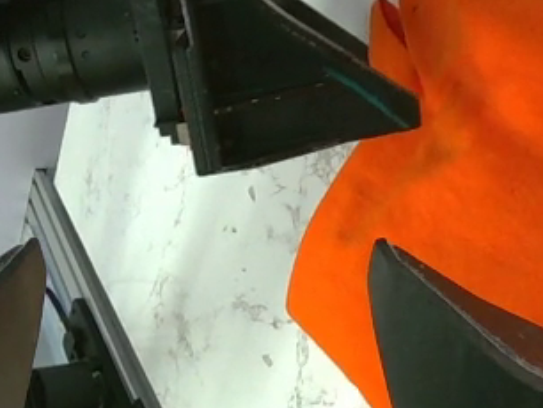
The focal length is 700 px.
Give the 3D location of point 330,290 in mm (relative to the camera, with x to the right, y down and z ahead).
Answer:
(26, 38, 316)

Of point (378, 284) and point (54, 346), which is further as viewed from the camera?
point (54, 346)

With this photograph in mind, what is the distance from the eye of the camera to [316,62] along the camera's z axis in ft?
0.822

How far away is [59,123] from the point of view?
81.0 cm

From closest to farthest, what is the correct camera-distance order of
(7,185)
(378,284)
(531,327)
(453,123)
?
(531,327)
(378,284)
(453,123)
(7,185)

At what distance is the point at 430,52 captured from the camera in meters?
0.283

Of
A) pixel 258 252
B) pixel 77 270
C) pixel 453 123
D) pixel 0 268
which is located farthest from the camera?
pixel 77 270

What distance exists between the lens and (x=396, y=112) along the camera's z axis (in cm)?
26.2

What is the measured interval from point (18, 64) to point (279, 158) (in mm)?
108

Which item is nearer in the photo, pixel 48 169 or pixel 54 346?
pixel 54 346

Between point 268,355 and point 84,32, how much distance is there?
0.251 meters

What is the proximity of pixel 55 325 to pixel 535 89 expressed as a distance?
24.98 inches

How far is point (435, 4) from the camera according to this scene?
27.1 centimetres

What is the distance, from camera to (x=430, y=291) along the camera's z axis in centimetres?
11.4

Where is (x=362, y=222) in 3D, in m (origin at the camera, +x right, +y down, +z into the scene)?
(0.039, 0.008, 0.306)

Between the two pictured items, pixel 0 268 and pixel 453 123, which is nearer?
pixel 0 268

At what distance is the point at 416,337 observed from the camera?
12.0 cm

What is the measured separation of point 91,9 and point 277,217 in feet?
0.673

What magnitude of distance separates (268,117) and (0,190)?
66.6cm

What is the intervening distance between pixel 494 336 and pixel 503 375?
0.46 inches

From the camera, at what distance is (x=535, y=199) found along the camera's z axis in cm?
25.2

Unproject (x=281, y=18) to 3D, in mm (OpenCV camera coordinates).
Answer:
(3, -65, 241)

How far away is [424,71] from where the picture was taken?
0.968ft
